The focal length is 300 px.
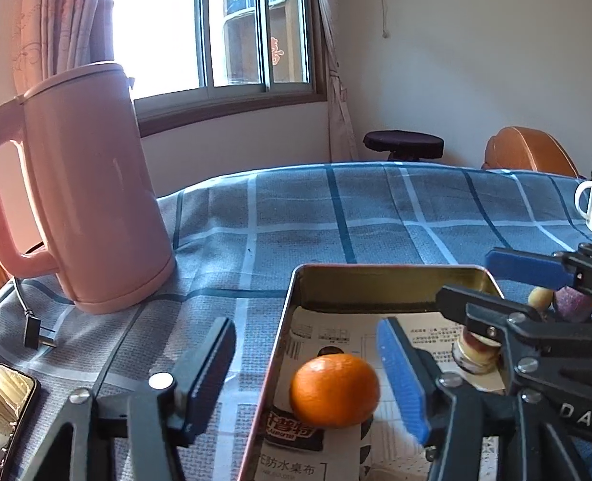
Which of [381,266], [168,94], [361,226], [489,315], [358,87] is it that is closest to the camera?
[489,315]

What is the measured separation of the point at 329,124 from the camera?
2.30 meters

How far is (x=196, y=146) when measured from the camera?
120.3 cm

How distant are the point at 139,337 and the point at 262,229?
18.3 centimetres

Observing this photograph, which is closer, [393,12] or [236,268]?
[236,268]

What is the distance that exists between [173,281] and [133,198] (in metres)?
0.10

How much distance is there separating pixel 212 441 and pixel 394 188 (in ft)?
1.14

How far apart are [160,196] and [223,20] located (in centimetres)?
103.5

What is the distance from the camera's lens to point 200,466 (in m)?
0.12

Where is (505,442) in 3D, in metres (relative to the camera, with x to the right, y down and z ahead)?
(0.059, 0.057, 0.052)

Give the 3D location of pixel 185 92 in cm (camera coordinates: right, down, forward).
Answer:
(-49.5, -65.9, 112.7)

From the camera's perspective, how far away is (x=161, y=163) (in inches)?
41.68

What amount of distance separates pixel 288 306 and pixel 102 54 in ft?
3.53

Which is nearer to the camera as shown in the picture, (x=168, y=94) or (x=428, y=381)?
(x=428, y=381)

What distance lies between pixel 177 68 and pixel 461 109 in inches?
82.90

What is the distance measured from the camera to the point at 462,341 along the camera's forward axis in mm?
160

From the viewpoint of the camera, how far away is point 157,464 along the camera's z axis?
46 mm

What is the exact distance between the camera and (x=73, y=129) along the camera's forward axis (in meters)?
0.18

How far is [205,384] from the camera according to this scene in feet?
0.27

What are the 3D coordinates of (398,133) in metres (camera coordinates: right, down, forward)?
(0.791, -0.838, 2.087)

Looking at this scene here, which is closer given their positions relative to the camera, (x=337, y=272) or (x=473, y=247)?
(x=337, y=272)

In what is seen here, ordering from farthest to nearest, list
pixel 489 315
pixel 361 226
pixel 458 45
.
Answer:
pixel 458 45, pixel 361 226, pixel 489 315

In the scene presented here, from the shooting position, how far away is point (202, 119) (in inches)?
47.12
